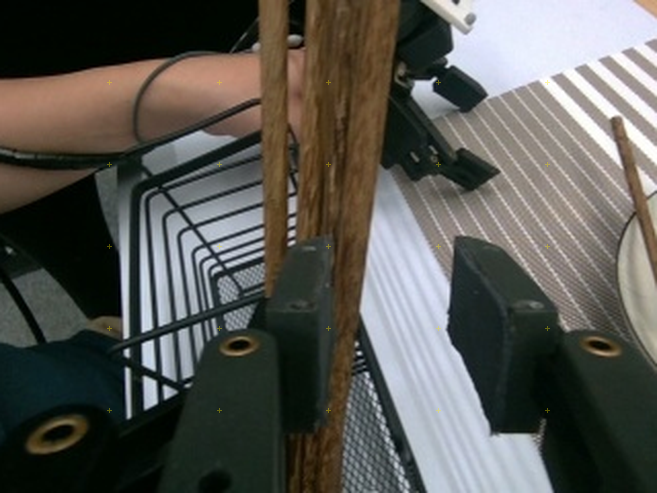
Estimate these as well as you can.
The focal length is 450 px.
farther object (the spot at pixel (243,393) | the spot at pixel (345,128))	spot at pixel (345,128)
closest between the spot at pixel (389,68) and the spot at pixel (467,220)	spot at pixel (389,68)
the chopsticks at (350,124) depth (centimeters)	10.2
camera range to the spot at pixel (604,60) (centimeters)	36.8
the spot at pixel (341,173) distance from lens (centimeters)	11.0
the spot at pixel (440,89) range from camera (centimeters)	34.9
